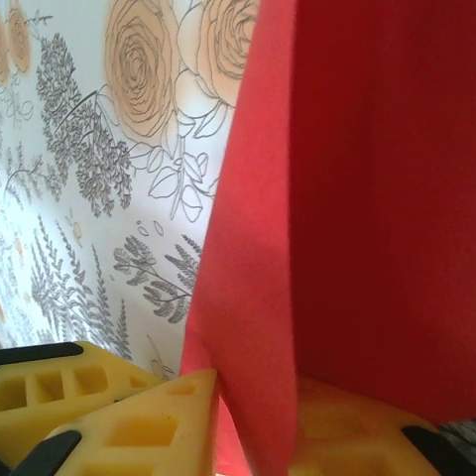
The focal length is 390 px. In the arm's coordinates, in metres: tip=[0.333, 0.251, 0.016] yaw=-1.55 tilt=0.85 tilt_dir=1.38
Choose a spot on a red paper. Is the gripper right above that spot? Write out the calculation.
Red paper: pixel (392, 198)
Spot straight below the gripper: (240, 385)
Offset right in the image ≈ 0.031 m
Offset up in the image ≈ 0.048 m
Image right, in the arm's axes = (cos(yaw), sin(yaw)) = (cos(-1.55), sin(-1.55)) = (0.021, -1.000)
Image up, in the arm's axes = (-sin(yaw), cos(yaw)) = (1.000, 0.021)
Move = offset right · image right + offset up · image up = 0.031 · (0.021, -1.000) + 0.048 · (1.000, 0.021) = (0.049, -0.030) m
New position = tip + move = (0.333, 0.251) + (0.049, -0.030) = (0.382, 0.221) m
Length of the move = √(0.049² + (-0.030)²) = 0.057 m
Lined up (within 0.02 m)? 0.057 ≥ 0.02, so no
